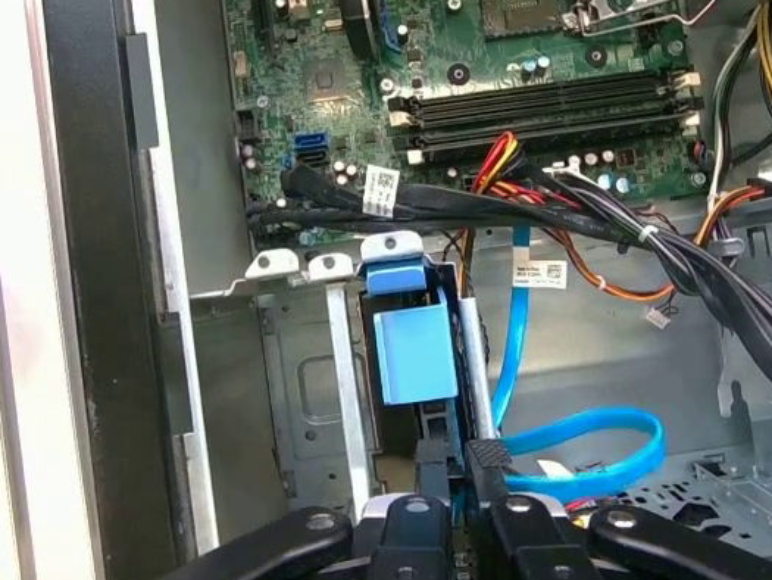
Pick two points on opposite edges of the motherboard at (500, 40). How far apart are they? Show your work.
Physical size: about 24.4 cm
Endpoints: (229, 45), (683, 38)
Apparent size = sqrt((683 - 229)^2 + (45 - 38)^2) = 454 px
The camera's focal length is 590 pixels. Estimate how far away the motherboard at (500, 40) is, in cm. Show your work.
Distance = focal length * physical size / apparent size = 590 * 24.4 / 454 = 31.7 cm
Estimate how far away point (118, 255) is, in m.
0.15
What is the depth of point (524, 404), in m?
0.32
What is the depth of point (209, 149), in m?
0.26
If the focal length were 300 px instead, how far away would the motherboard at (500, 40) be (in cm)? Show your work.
Distance = focal length * physical size / apparent size = 300 * 24.4 / 454 = 16.1 cm
